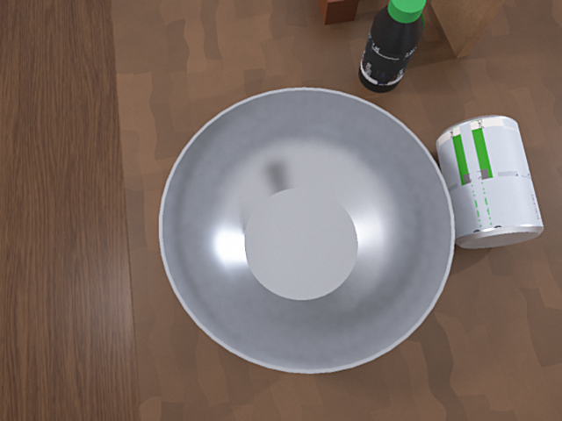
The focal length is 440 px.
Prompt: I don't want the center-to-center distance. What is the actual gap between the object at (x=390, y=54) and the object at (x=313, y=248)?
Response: 0.074 m.

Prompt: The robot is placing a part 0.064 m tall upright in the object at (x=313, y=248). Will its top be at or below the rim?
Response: Yes.

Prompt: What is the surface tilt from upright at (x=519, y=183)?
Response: 74°.

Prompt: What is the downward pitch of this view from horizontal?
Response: 73°.

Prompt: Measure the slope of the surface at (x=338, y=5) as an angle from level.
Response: 89°.

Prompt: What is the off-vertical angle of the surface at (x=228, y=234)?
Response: 57°.

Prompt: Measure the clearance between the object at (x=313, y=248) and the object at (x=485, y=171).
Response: 0.033 m.

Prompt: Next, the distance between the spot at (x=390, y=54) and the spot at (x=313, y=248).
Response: 0.201 m.

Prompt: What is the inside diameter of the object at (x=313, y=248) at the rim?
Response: 0.226 m.

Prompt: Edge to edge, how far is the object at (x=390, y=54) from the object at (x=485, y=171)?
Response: 0.079 m.

